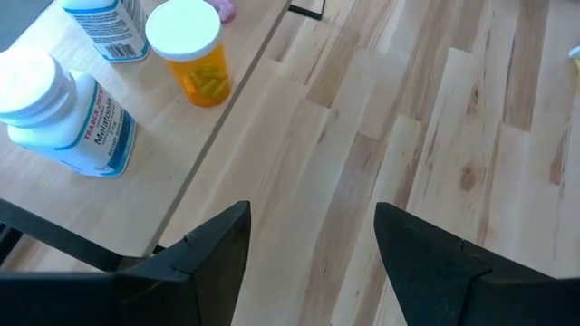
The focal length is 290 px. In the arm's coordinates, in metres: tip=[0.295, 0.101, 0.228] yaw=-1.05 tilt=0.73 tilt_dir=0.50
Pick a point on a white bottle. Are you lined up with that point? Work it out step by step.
White bottle: pixel (67, 121)
Spot straight below the gripper: (298, 260)
Offset right in the image ≈ -0.132 m
Offset up in the image ≈ 0.058 m
Image right, in the arm's axes = (cos(yaw), sin(yaw)) = (cos(-1.05), sin(-1.05)) = (0.498, -0.867)
Image up, in the arm's axes = (-sin(yaw), cos(yaw)) = (0.867, 0.498)
Move = offset right * image right + offset up * image up = -0.132 * (0.498, -0.867) + 0.058 * (0.867, 0.498) = (-0.015, 0.143) m
Target = tip + move = (0.295, 0.101) + (-0.015, 0.143) = (0.280, 0.244) m
Distance to move = sqrt((-0.015)^2 + 0.143^2) = 0.144 m
Lined up (within 0.02 m)? 0.144 >= 0.02, so no
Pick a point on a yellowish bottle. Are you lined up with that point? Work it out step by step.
Yellowish bottle: pixel (184, 23)
Spot straight below the gripper: (298, 260)
Offset right in the image ≈ -0.076 m
Offset up in the image ≈ 0.125 m
Image right, in the arm's axes = (cos(yaw), sin(yaw)) = (cos(-1.05), sin(-1.05)) = (0.498, -0.867)
Image up, in the arm's axes = (-sin(yaw), cos(yaw)) = (0.867, 0.498)
Move = offset right * image right + offset up * image up = -0.076 * (0.498, -0.867) + 0.125 * (0.867, 0.498) = (0.071, 0.128) m
Target = tip + move = (0.295, 0.101) + (0.071, 0.128) = (0.366, 0.229) m
Distance to move = sqrt(0.071^2 + 0.128^2) = 0.146 m
Lined up (within 0.02 m)? 0.146 >= 0.02, so no
